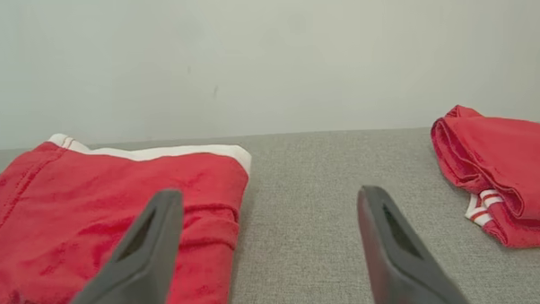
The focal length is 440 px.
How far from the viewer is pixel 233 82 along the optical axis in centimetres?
66.4

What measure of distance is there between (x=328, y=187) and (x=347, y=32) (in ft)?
1.08

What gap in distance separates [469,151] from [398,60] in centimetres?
31.3

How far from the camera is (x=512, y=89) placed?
624 millimetres

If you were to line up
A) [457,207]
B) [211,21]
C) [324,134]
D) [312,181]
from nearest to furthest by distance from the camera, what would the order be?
1. [457,207]
2. [312,181]
3. [324,134]
4. [211,21]

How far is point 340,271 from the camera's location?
26.8 centimetres

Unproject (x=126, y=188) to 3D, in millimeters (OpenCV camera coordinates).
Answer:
(-95, 24, 291)

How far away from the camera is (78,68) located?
67.9cm

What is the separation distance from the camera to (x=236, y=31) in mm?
635

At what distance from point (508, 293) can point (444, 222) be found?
70 mm

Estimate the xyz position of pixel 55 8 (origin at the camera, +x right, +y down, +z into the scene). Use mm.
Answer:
(-307, -204, 647)

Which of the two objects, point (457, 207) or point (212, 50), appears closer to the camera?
point (457, 207)

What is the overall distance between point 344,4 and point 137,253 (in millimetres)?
577

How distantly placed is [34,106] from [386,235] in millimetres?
743

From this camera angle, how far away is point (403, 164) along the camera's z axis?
1.279ft

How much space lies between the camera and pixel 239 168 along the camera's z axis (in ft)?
1.03

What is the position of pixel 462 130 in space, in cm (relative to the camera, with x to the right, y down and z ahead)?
(16.0, -1.8, 36.2)

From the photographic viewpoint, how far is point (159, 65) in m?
0.67

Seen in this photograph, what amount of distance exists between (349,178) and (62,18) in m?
0.51

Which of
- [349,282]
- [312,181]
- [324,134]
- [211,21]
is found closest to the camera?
[349,282]

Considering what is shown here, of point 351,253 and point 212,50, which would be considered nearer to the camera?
point 351,253

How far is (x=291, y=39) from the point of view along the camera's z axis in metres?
0.63

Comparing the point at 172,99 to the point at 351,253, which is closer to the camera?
the point at 351,253
